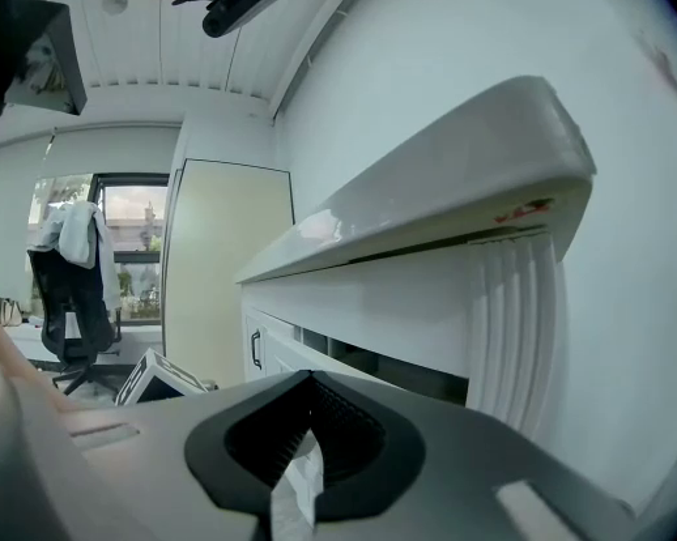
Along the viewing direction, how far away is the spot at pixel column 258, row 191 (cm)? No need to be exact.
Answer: 154
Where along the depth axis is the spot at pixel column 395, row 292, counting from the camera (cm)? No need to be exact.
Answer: 17
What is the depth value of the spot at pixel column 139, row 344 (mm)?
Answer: 1136
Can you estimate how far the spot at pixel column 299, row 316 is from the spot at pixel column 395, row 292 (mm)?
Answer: 208
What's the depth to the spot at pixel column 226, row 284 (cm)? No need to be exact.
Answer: 124
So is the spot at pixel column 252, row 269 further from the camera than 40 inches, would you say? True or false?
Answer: False.
